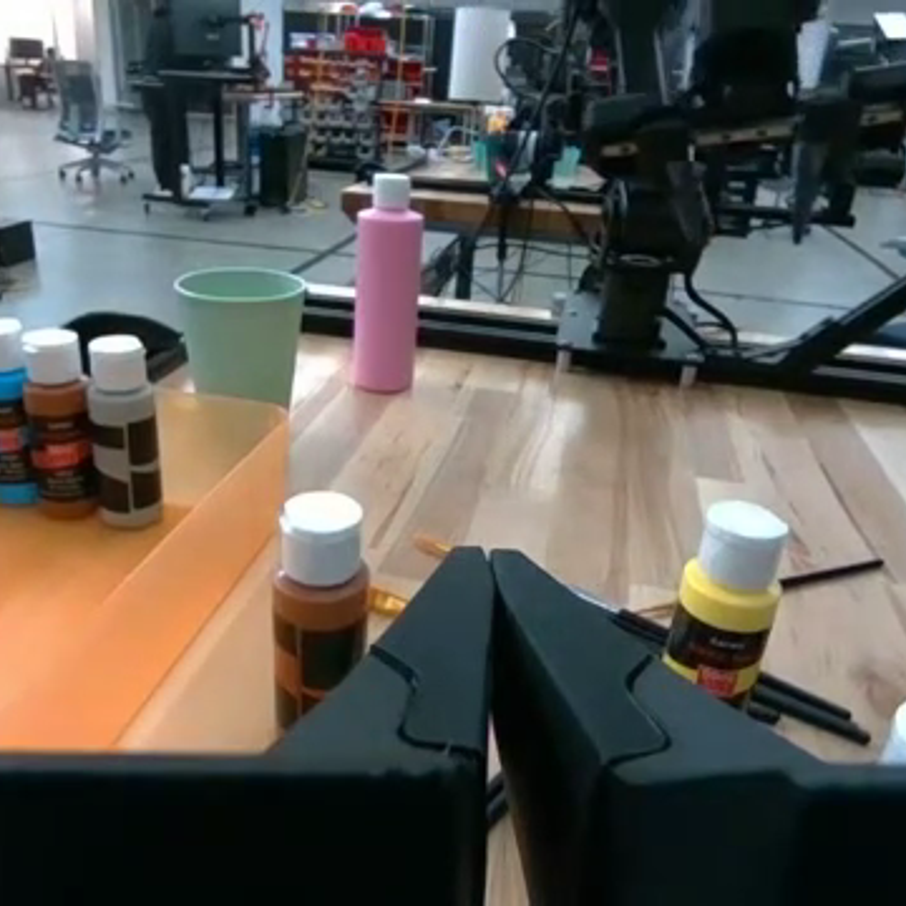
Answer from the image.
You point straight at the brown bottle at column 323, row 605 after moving 3.9 cm left and 8.0 cm down.
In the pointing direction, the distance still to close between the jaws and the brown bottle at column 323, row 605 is 13.8 cm.
